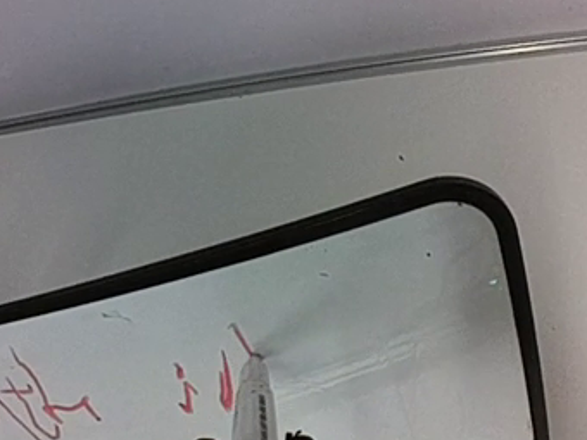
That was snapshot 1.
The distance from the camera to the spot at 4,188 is 24.6 inches.
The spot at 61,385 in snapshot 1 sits 7.7 inches from the camera.
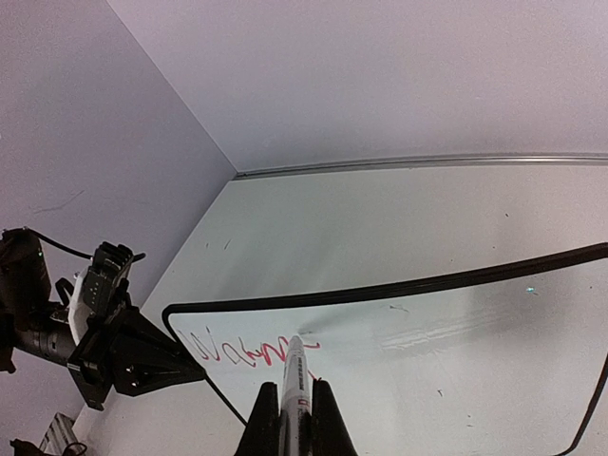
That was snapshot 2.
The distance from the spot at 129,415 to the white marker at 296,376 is 21.0 inches.
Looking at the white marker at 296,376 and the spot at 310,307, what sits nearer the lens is the white marker at 296,376.
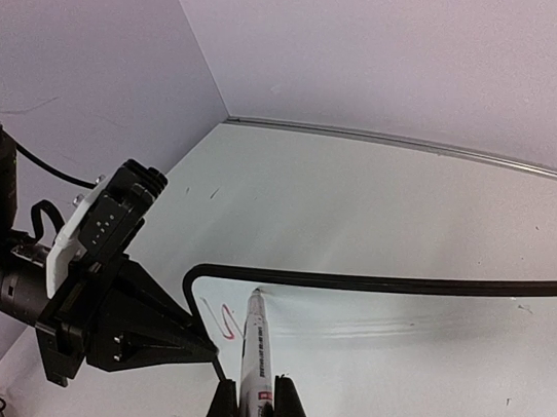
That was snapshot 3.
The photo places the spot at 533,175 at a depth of 16.5 inches.
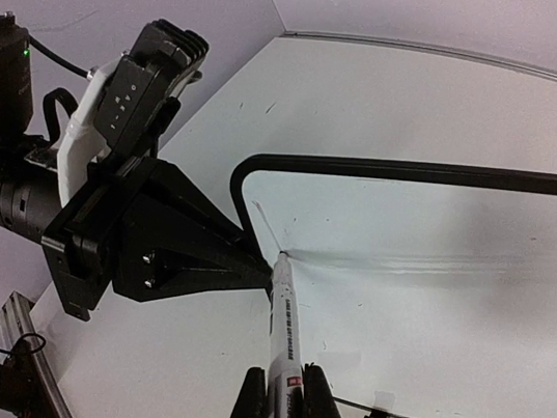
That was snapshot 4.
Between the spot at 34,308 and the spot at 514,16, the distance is 34.2 inches.
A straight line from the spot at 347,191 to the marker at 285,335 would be 2.3 inches long.
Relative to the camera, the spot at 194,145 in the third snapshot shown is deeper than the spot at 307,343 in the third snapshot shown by 23.2 inches.
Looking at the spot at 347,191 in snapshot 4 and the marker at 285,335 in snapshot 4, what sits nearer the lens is the marker at 285,335 in snapshot 4.
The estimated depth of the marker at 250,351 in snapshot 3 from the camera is 4.1 inches.
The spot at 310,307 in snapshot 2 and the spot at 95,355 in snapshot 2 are 7.0 inches apart.
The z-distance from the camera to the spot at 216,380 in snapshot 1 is 7.4 inches.
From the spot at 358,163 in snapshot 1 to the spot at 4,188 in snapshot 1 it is 16.2 inches.
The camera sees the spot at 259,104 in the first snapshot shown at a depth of 21.8 inches.
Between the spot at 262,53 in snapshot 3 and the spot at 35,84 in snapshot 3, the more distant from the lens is the spot at 262,53 in snapshot 3.
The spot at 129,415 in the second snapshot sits 17.6 inches from the camera.
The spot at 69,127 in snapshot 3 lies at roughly 20.8 inches from the camera.
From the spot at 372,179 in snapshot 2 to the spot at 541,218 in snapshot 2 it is 11.5 inches.
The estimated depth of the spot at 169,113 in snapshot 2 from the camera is 27.4 inches.
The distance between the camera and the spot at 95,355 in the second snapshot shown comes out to 8.2 inches.
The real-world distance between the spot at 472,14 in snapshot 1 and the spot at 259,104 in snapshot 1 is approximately 8.5 inches.
